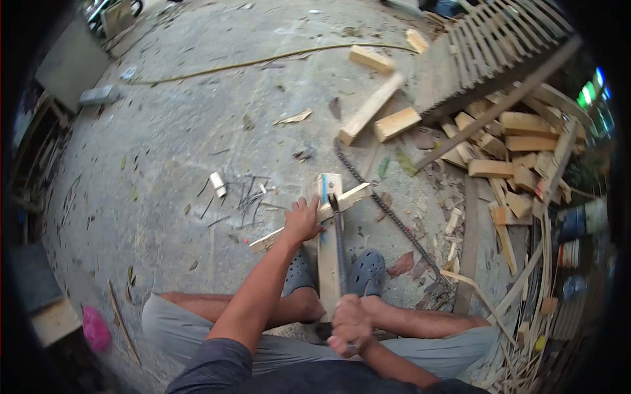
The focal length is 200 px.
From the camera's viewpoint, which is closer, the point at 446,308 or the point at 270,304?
the point at 270,304

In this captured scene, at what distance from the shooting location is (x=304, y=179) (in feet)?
2.35

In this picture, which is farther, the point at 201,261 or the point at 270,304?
the point at 201,261

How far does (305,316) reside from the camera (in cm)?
50.2

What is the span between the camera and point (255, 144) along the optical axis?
0.73 meters

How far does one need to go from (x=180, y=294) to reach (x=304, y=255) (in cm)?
40.9

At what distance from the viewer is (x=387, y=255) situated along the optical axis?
70.0 cm

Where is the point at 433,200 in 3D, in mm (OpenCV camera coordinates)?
(504, 8, 761)

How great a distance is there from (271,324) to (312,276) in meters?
0.22

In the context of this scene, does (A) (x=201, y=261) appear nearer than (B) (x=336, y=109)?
Yes

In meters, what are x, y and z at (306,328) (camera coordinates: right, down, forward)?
(-0.031, 0.468, 0.618)

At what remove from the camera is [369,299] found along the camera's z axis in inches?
20.83

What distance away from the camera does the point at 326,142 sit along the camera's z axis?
75.6cm

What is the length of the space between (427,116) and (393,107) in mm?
169

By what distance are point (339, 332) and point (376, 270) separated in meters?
0.37

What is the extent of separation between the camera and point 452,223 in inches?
29.13

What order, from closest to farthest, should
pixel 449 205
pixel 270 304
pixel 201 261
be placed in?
pixel 270 304 < pixel 201 261 < pixel 449 205

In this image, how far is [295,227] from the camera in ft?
1.65

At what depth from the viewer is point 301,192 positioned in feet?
2.31

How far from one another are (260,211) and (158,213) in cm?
43.7

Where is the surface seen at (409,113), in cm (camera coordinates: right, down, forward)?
(41.4, -37.4, 76.6)

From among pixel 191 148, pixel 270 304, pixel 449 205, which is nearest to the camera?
pixel 270 304

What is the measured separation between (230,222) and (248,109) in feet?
1.52
